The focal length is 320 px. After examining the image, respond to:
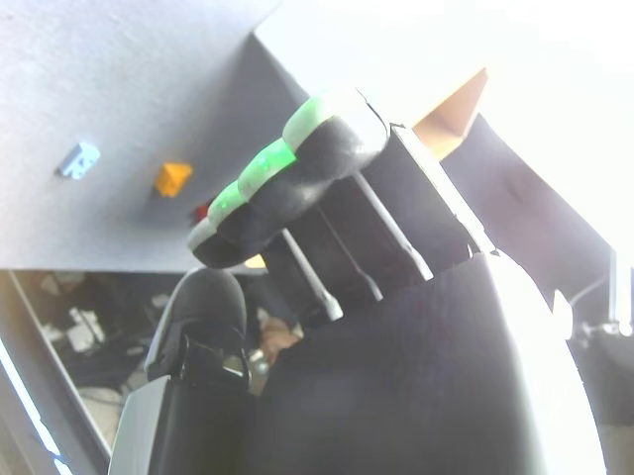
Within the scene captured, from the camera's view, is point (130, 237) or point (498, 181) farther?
point (498, 181)

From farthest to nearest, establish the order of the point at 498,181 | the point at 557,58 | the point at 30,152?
the point at 498,181 → the point at 557,58 → the point at 30,152

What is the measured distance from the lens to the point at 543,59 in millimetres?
413

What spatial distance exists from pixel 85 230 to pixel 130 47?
0.215m

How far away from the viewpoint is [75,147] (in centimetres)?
27.5

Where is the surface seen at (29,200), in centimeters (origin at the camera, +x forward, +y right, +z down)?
(28.4, -27.6, -4.7)

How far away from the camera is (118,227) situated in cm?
39.0

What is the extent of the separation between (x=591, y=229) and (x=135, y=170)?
0.664m

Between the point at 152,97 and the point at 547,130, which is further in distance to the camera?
the point at 547,130

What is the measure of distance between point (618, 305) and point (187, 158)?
0.652m

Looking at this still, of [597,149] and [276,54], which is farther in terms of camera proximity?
[597,149]

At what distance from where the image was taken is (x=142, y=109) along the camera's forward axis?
0.940 feet

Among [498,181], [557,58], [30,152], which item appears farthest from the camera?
[498,181]

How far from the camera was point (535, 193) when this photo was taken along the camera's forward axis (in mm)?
577

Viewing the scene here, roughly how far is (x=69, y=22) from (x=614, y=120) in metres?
0.563

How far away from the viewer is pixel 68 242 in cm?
35.9

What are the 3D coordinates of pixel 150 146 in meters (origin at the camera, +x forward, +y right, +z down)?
(0.326, -0.189, -0.106)

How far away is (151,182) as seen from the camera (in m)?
0.367

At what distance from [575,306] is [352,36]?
52.0cm

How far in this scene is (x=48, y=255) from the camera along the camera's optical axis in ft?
1.155

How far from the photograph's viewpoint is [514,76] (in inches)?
18.20

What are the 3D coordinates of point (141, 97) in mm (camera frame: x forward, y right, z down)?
(277, -170, -133)

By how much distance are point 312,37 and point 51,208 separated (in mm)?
291
